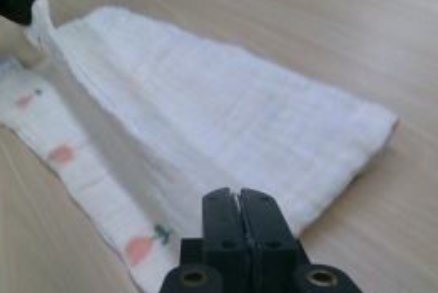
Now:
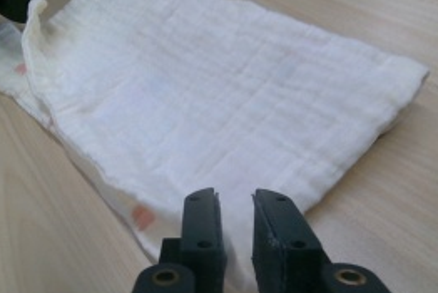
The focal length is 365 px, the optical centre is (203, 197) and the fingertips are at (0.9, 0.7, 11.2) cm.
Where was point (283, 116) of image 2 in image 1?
[266, 157]
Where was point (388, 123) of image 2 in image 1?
[362, 166]
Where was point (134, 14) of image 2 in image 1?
[131, 50]
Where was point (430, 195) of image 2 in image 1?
[401, 234]
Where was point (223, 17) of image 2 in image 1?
[213, 61]
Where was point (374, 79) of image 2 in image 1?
[349, 126]
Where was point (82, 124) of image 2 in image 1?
[81, 158]
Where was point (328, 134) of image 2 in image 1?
[306, 176]
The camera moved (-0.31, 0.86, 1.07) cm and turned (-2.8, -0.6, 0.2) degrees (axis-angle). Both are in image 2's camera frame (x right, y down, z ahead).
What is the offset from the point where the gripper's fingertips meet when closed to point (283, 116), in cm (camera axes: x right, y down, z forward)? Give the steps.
Same point in image 1: (266, 157)
Lens distortion: small
Corrected for the turn = (266, 157) rotated by (2.8, 0.6, -0.2) degrees = (270, 139)
Disparity in y = 139 − 116 = 23 px
Pixels from centre = 139 − 197 = -58 px
Depth = (focal length × move down − pixels from centre × move ahead) ÷ disparity = (365 × 0.86 − (-58) × 1.07) ÷ 23 = (313.9 − (-62.06)) ÷ 23 = 375.96 ÷ 23 = 16.3 cm
Right of the camera = (x − centre x) × depth ÷ focal length = (283 − 203) × 16.3 ÷ 365 = 3.6 cm
Down from the camera = (y − centre y) × depth ÷ focal length = (116 − 197) × 16.3 ÷ 365 = -3.6 cm
From the fingertips = (right, down, depth) − fingertips = (3.6, -3.6, 16.3) − (0.9, 0.7, 11.2) = (2.7, -4.3, 5.1) cm
If I closed now, would that point be between the fingertips? no
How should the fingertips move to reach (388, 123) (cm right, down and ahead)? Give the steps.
Same point in image 1: (362, 166)
Lens distortion: small
Corrected for the turn = (362, 166) rotated by (2.8, 0.6, -0.2) degrees = (367, 147)
Disparity in y = 147 − 123 = 24 px
Pixels from centre = 147 − 197 = -50 px
Depth = (focal length × move down − pixels from centre × move ahead) ÷ disparity = (365 × 0.86 − (-50) × 1.07) ÷ 24 = (313.9 − (-53.5)) ÷ 24 = 367.4 ÷ 24 = 15.3 cm
Right of the camera = (x − centre x) × depth ÷ focal length = (388 − 203) × 15.3 ÷ 365 = 7.8 cm
Down from the camera = (y − centre y) × depth ÷ focal length = (123 − 197) × 15.3 ÷ 365 = -3.1 cm
From the fingertips = (right, down, depth) − fingertips = (7.8, -3.1, 15.3) − (0.9, 0.7, 11.2) = (6.9, -3.8, 4.1) cm
If I closed now, would that point be between the fingertips? no
